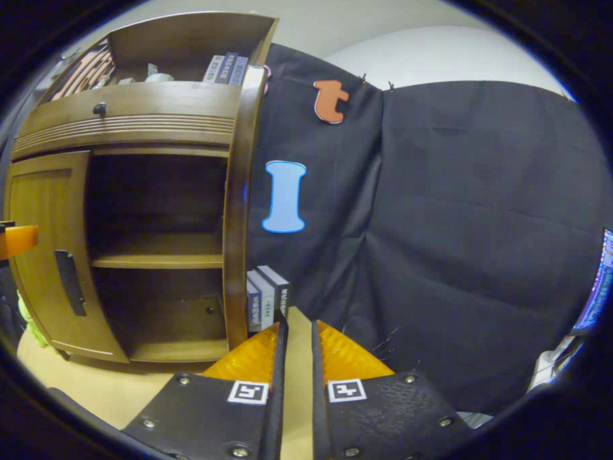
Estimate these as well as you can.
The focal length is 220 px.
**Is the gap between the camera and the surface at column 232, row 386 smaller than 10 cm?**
Yes

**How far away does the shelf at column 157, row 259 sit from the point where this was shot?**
30.9 cm, roughly.

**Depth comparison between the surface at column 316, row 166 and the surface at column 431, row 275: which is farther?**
Farther: the surface at column 316, row 166

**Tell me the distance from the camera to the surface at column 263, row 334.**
12.0 cm from the camera.

